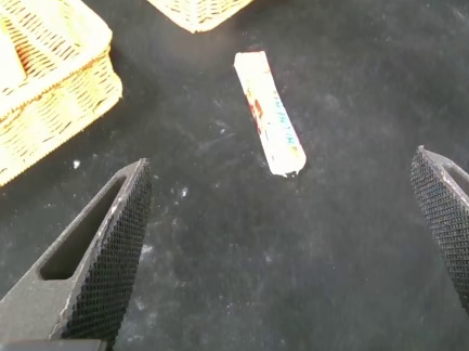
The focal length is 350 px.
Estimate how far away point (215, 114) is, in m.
0.33
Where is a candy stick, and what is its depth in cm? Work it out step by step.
Position in the image: (269, 111)
Edge pixels: (253, 118), (284, 107)
Size in pixels = √((284 - 253)² + (118 - 107)²) = 33 px
True size ≈ 2.9 cm
Distance from the camera = focal length × true size / size in pixels = 350 × 2.9 / 33 = 30.8 cm
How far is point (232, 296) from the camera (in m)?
0.26
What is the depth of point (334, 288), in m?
0.27
